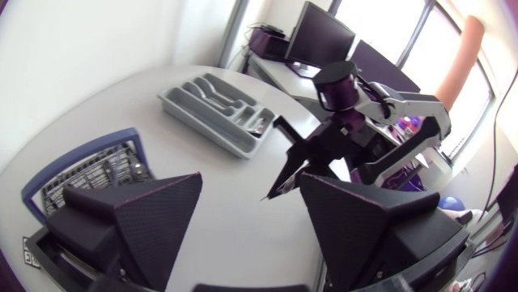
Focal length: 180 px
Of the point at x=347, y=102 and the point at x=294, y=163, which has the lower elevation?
It's the point at x=294, y=163.
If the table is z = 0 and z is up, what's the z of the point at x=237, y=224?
Its height is 0.0 cm.
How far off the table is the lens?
It's 38.7 cm up.
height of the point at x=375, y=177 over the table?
It's 17.3 cm up.
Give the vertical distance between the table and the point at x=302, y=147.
It's 23.8 cm up.
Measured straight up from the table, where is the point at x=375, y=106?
Its height is 33.3 cm.
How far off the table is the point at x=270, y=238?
It's 0.0 cm up.
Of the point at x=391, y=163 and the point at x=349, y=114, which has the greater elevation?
The point at x=349, y=114 is higher.
